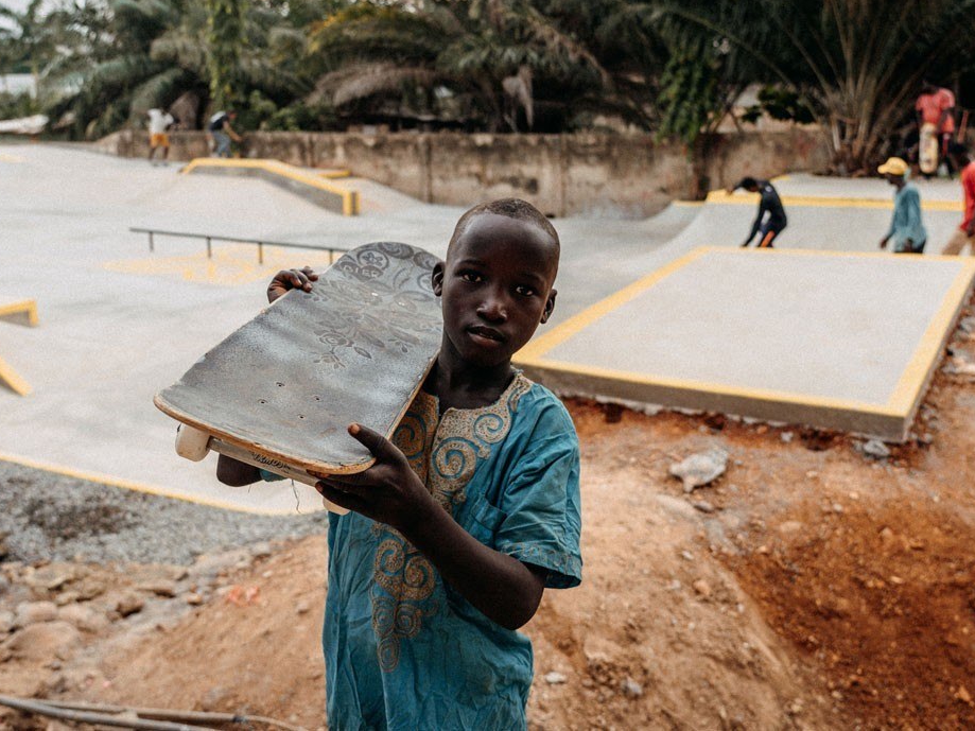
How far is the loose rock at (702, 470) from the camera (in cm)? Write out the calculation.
Endpoints: (672, 476), (727, 452)
Actual span ≈ 30.4 cm
Span in pixels = √((727 - 672)² + (476 - 452)²) = 60 px
Focal length ≈ 900 px
Distance = focal length · actual span / span in pixels = 900 · 30.4 / 60 = 456.0 cm
